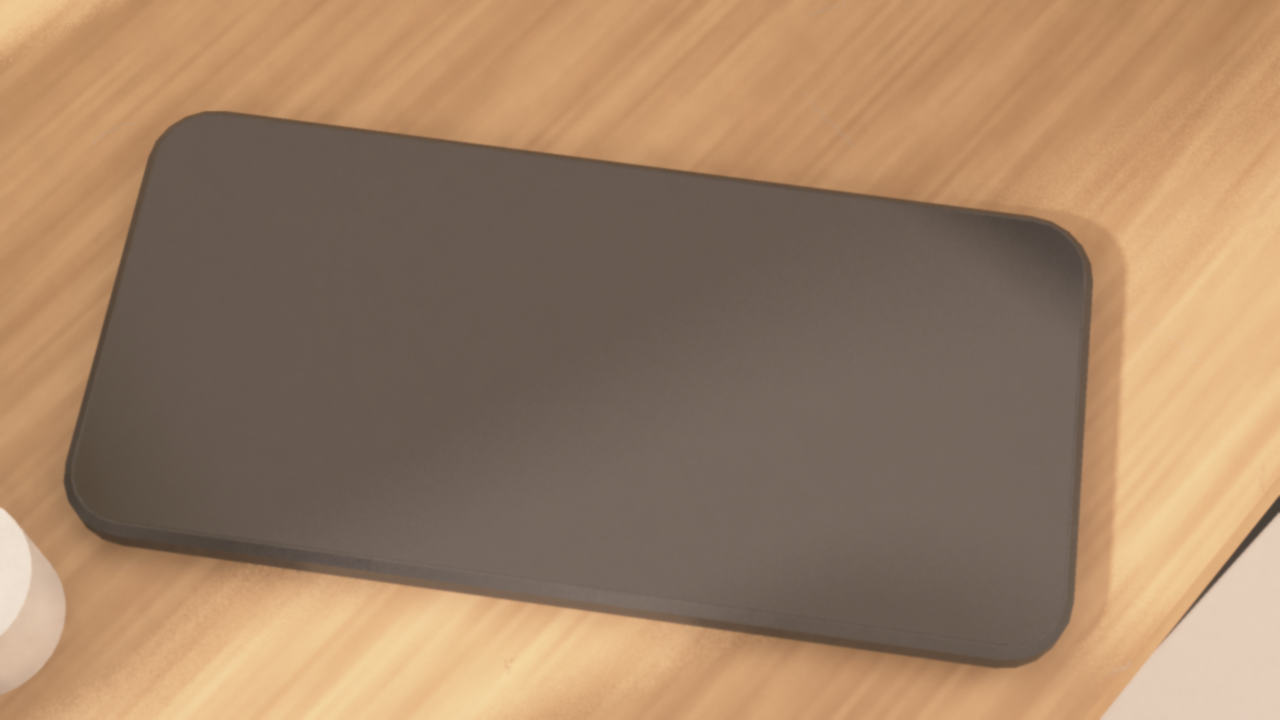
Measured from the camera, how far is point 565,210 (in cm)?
34.5

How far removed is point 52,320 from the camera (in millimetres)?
345

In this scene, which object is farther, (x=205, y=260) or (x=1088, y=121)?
(x=1088, y=121)

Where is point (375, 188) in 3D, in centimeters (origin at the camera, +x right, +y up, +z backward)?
(-4.5, 2.9, -34.6)

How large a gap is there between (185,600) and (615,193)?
0.319 ft

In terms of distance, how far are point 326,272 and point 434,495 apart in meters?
0.044

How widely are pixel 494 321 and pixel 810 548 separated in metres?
0.064

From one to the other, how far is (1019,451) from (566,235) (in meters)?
0.083

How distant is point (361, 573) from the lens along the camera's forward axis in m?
0.323

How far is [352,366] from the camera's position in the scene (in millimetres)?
333

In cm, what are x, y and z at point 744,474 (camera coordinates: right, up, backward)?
(1.7, -1.8, -32.6)

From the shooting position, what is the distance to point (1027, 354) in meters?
0.335

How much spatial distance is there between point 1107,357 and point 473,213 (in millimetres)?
109

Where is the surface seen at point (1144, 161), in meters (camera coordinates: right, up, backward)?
(0.089, 0.035, -0.359)

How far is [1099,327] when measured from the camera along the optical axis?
0.346 m

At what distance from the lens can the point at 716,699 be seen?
0.320 m

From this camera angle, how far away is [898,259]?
0.342m

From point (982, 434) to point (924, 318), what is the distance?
22 millimetres

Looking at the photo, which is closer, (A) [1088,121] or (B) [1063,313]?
(B) [1063,313]

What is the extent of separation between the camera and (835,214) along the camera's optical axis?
0.345 metres
